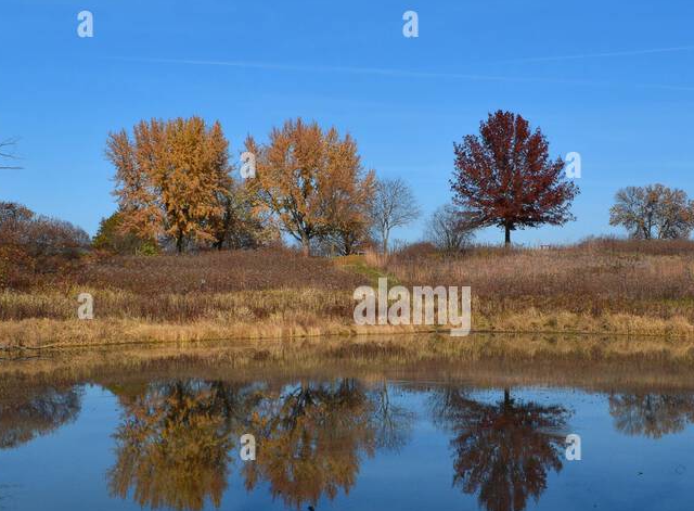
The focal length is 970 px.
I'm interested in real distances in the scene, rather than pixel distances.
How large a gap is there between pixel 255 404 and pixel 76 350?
11.9 metres

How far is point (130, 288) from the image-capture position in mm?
37619

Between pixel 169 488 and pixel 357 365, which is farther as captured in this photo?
pixel 357 365

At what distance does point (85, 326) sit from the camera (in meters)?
29.0

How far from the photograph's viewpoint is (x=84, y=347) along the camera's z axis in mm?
28148

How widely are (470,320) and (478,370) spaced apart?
45.3 ft

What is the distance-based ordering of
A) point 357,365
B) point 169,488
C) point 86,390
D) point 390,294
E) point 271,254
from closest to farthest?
point 169,488 < point 86,390 < point 357,365 < point 390,294 < point 271,254

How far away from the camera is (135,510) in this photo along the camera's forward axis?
980 centimetres

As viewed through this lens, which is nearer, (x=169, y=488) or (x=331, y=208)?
(x=169, y=488)

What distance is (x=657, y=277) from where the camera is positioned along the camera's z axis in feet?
133

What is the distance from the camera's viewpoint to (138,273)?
138ft

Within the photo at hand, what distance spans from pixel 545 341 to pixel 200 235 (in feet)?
102

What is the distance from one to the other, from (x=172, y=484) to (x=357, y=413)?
5.60 metres

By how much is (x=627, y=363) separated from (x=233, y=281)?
20316 millimetres

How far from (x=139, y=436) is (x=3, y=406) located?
4.12 meters

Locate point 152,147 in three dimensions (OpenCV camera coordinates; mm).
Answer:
(-11345, -6250, 58731)

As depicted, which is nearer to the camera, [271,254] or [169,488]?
[169,488]

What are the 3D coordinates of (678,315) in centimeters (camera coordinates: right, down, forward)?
(1168, 208, 3341)

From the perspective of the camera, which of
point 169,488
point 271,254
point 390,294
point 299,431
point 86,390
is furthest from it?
point 271,254

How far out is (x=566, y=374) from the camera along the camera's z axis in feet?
71.8

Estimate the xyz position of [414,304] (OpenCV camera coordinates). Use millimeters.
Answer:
(2851, 2052, 40473)

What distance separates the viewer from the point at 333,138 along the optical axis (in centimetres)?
6196

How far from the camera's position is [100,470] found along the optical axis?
11744 millimetres
